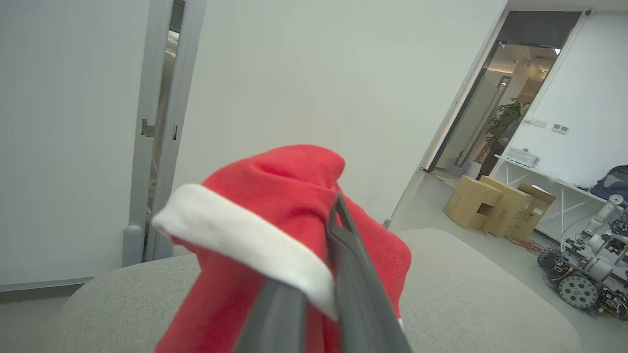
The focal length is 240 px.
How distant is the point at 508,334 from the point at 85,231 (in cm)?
100.1

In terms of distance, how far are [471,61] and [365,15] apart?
61.0 centimetres

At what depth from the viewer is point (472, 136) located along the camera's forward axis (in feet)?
13.121

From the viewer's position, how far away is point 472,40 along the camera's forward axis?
36.24 inches

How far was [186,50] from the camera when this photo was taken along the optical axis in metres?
0.488

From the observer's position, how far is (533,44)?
2723mm

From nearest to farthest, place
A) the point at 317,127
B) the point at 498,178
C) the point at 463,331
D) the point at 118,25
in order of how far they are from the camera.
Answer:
the point at 118,25 → the point at 463,331 → the point at 317,127 → the point at 498,178

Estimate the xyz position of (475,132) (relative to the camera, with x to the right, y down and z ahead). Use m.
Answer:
(2.691, -0.719, 3.956)

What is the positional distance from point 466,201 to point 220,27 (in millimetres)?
2502

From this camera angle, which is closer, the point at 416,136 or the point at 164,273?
the point at 164,273

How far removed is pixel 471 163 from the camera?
4.039 meters

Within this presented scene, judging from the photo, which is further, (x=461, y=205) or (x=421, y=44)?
(x=461, y=205)

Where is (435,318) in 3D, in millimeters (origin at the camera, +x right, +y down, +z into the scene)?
(253, 299, 491)

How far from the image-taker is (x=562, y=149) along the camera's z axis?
100.30 inches

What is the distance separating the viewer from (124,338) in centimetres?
26.4

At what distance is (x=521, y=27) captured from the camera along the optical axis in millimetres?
2784

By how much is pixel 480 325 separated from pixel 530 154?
10.567ft

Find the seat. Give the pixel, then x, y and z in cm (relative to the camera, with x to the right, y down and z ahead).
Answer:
(466, 294), at (39.0, 30.4, 60.3)
